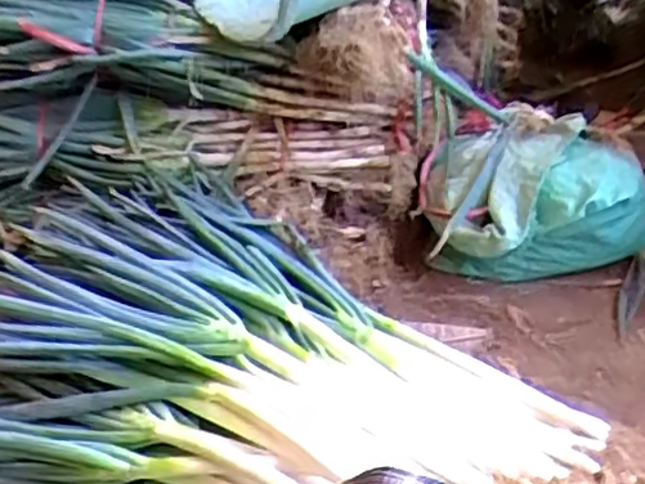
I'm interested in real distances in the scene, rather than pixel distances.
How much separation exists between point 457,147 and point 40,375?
813 mm

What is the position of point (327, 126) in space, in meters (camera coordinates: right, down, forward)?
(0.009, -0.203, 1.354)

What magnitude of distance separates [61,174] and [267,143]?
0.353 m

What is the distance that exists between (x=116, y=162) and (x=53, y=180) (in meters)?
0.115

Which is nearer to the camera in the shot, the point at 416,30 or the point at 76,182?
the point at 76,182

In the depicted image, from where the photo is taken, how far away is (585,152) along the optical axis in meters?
1.385

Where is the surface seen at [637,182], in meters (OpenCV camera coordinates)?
(0.560, -0.106, 1.354)

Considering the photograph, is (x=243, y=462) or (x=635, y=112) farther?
(x=635, y=112)

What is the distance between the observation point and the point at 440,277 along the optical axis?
1398mm

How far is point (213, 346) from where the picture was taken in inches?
36.89

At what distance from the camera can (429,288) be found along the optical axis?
53.89 inches

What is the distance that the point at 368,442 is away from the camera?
35.06 inches

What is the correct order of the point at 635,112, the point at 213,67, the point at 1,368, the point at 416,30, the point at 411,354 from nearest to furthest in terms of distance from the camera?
1. the point at 1,368
2. the point at 411,354
3. the point at 213,67
4. the point at 416,30
5. the point at 635,112

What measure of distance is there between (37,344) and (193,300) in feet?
0.640

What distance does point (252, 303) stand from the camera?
3.362 ft

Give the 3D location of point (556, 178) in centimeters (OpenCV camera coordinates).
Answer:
(40.6, -11.0, 132.5)

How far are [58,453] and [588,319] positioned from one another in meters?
0.883

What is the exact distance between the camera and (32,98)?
1.335m

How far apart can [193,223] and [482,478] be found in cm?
57.6

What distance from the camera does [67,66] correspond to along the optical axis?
50.20 inches

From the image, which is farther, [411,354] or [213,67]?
[213,67]

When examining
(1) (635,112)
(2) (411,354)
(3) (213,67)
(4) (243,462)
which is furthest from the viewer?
(1) (635,112)

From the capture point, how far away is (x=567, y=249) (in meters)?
1.361
